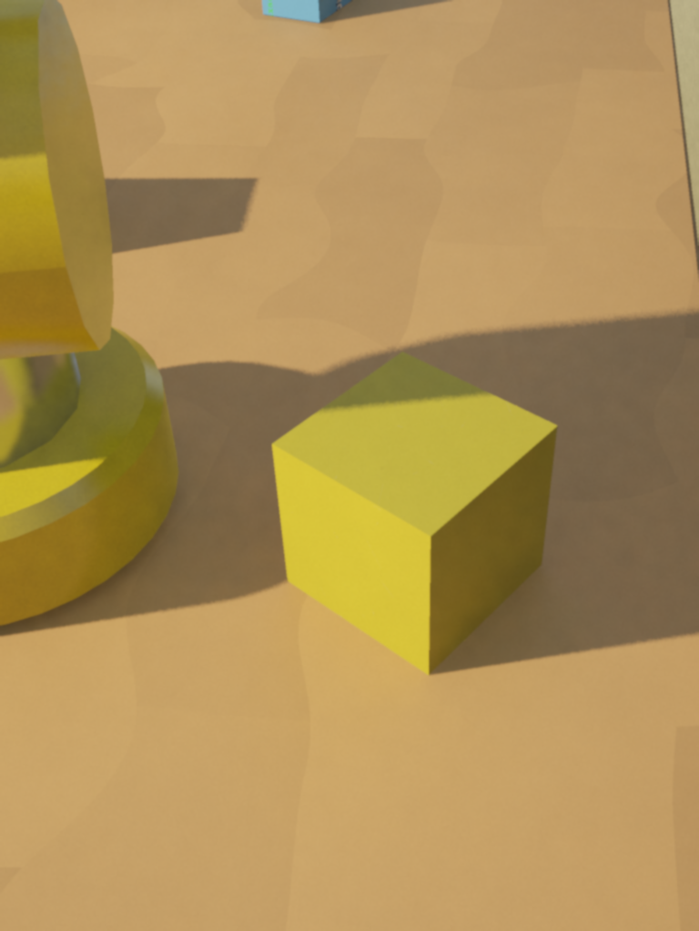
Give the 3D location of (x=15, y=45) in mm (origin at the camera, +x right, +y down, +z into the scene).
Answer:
(-66, -83, 213)

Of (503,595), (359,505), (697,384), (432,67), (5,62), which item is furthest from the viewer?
(432,67)

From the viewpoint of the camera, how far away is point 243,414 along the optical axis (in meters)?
0.334

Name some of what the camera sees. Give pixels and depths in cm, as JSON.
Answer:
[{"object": "block", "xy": [414, 505], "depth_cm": 23.3}]

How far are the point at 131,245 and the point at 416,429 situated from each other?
20.5 cm

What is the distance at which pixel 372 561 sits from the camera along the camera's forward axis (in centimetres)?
24.7

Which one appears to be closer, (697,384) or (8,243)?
(8,243)

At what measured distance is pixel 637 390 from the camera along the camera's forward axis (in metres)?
0.335

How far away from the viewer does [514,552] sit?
0.264 metres

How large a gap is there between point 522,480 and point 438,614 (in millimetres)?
36

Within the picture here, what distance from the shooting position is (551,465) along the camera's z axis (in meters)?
0.258

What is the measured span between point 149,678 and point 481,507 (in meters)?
0.090

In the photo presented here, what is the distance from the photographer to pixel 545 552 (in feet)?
0.936

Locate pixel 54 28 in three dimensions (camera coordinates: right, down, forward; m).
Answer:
(-0.064, -0.094, 0.233)

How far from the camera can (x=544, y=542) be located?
28.8cm

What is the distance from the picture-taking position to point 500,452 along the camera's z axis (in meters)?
0.245

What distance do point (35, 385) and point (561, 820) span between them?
157 mm

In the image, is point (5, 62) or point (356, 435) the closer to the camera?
point (5, 62)
